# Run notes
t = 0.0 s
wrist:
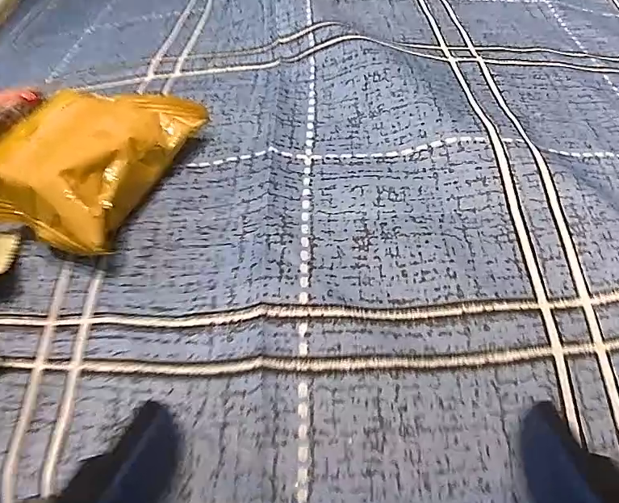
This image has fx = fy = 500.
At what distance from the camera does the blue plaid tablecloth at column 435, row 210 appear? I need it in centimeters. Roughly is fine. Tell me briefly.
It's 16 centimeters away.

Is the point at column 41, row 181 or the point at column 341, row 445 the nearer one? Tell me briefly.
The point at column 341, row 445 is nearer the lens.

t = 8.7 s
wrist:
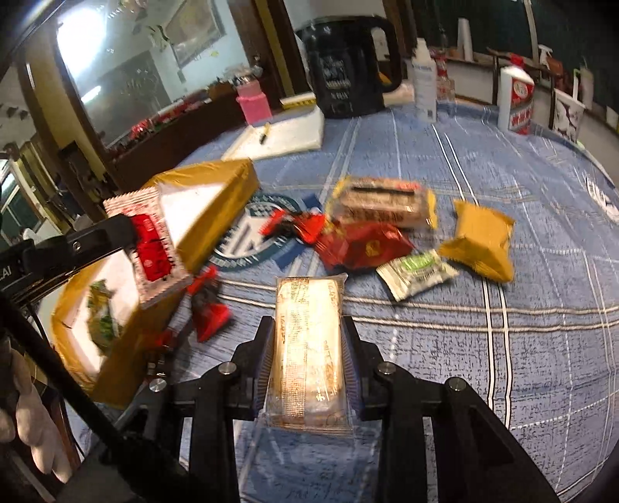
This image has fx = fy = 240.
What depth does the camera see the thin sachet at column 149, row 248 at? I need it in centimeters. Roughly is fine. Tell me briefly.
Depth: 12 centimeters.

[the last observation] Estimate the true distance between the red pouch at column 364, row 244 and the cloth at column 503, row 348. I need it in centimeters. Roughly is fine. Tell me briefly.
roughly 13 centimeters

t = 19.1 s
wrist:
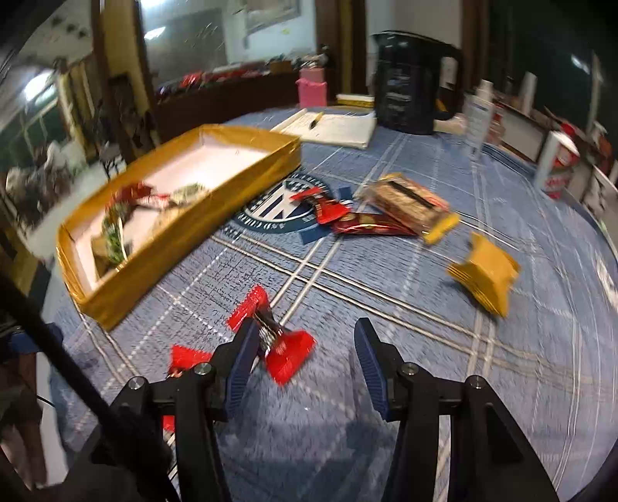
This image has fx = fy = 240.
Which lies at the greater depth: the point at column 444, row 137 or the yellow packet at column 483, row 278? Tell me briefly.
Farther: the point at column 444, row 137

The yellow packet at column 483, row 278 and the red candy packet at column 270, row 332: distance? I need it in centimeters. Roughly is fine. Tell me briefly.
I get 16 centimeters.

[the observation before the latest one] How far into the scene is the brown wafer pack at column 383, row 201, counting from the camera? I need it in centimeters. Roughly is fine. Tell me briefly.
It's 19 centimeters away.

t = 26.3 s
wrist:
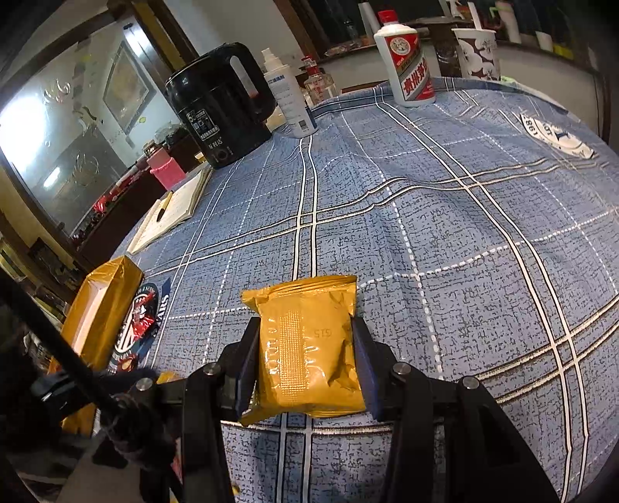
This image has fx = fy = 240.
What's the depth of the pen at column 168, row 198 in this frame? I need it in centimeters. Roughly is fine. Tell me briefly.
The pen at column 168, row 198 sits about 46 centimeters away.

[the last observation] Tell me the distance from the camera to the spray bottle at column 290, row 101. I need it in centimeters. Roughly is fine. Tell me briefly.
32 centimeters or so.

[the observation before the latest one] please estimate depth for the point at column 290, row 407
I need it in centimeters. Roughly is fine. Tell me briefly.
It's 12 centimeters away.

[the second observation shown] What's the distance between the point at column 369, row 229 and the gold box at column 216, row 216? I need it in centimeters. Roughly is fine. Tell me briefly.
Around 16 centimeters.

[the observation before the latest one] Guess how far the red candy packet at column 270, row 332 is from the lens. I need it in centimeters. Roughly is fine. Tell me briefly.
About 14 centimeters.

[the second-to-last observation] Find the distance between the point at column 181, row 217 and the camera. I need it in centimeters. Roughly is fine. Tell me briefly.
The point at column 181, row 217 sits about 18 centimeters away.

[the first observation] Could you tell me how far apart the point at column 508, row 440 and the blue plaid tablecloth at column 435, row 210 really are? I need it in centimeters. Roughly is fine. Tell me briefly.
Straight line: 8 centimeters.

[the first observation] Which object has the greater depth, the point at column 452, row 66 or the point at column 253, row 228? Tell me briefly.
It's the point at column 452, row 66.

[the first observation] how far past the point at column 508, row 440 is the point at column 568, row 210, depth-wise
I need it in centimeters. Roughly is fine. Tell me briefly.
My estimate is 5 centimeters.

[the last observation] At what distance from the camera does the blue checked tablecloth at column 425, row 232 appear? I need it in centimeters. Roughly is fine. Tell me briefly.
It's roughly 15 centimeters from the lens.

